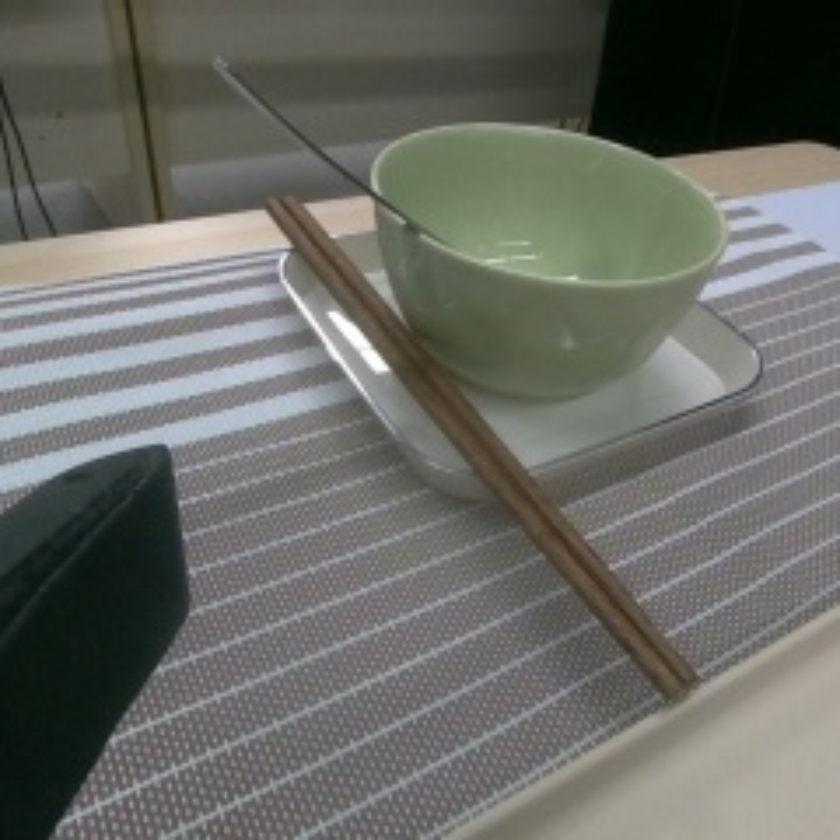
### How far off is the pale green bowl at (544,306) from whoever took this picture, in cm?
The camera is 21.8 cm from the pale green bowl at (544,306).

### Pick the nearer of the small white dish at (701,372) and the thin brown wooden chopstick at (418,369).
The thin brown wooden chopstick is closer to the camera.

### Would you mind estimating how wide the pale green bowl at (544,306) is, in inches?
It's about 3.9 in across.

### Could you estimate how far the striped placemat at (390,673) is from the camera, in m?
0.189 m.

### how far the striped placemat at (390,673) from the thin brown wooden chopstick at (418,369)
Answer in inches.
Around 3.9 in, point to point.

